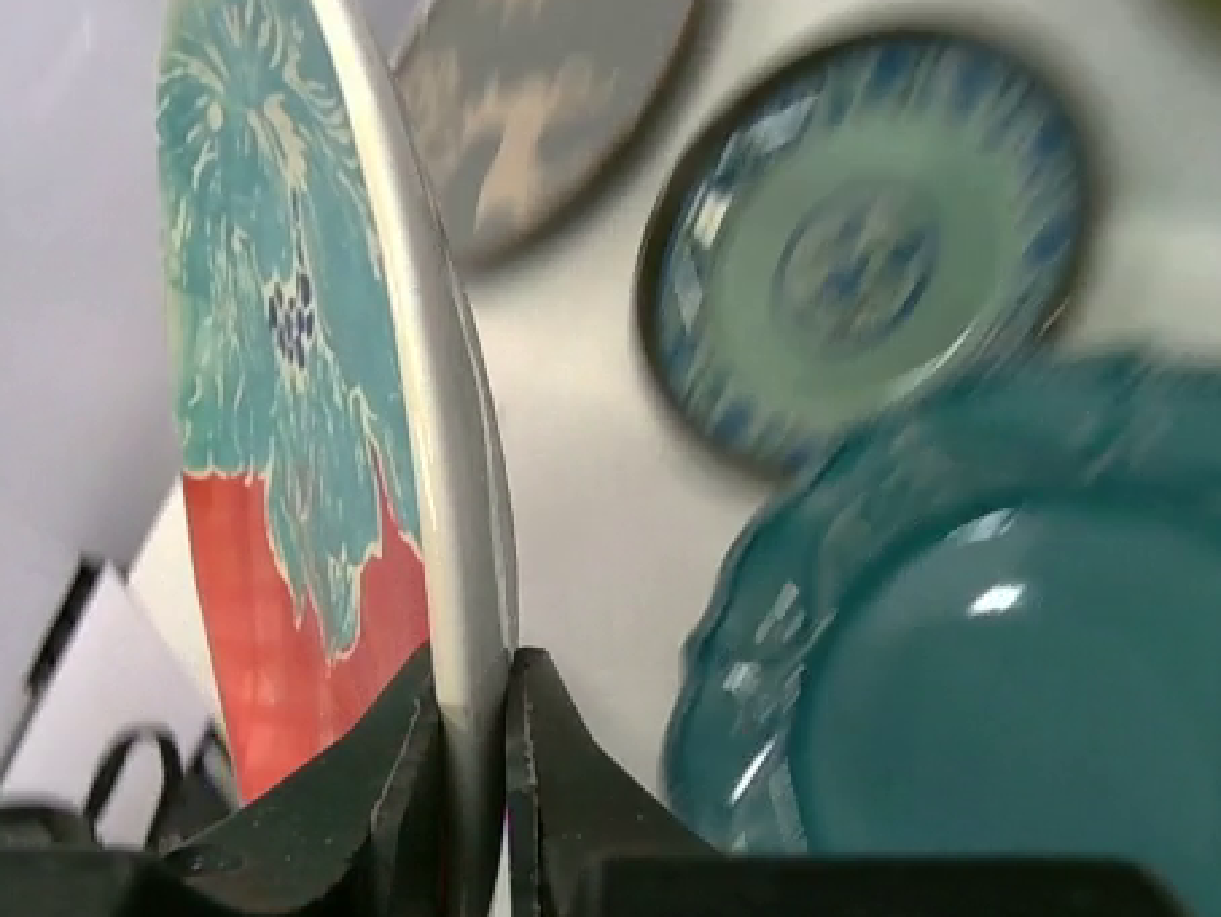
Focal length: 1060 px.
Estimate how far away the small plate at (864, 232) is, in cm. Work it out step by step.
Physical size ~ 14.9 cm
Opposite edges: (643, 344), (1072, 115)
Size in pixels = sqrt((1072 - 643)**2 + (344 - 115)**2) = 486 px
Depth = focal length * physical size / size in pixels = 1060 * 14.9 / 486 = 32.5 cm
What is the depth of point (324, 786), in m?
0.094
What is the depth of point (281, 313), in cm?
21.8
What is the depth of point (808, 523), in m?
0.306
